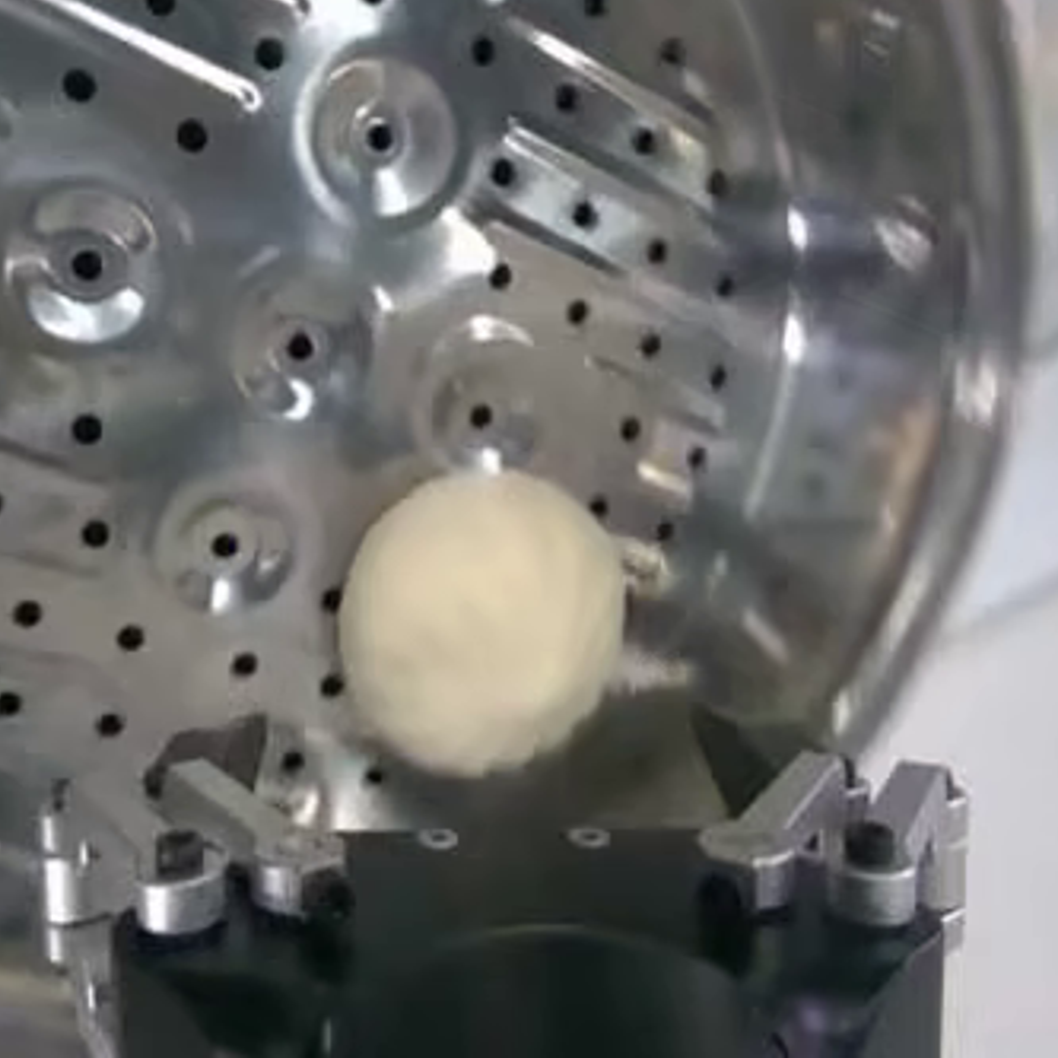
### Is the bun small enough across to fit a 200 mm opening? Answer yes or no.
Yes.

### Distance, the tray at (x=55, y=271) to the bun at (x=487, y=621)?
121 mm.

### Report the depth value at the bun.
239 mm.

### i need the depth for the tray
221 mm.

